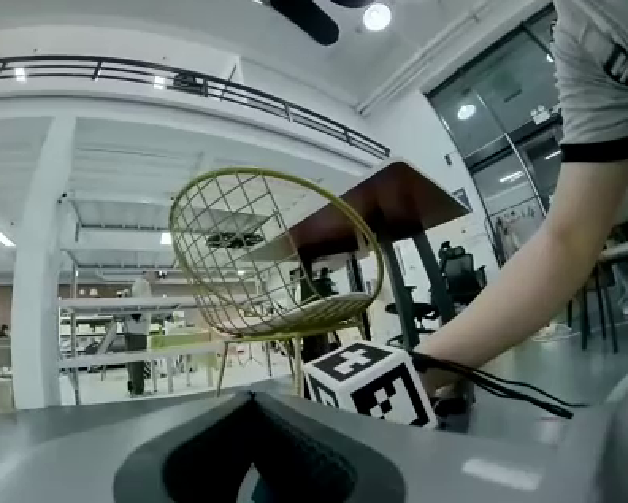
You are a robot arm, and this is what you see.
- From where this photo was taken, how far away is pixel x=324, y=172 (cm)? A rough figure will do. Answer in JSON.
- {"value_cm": 317}
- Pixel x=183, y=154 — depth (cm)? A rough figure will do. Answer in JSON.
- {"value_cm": 245}
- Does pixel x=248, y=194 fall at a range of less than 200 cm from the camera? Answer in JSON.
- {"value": false}
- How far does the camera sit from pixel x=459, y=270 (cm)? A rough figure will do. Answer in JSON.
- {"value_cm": 349}
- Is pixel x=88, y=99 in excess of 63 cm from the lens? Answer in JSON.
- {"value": true}
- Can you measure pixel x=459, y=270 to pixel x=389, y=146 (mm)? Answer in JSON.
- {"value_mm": 2872}
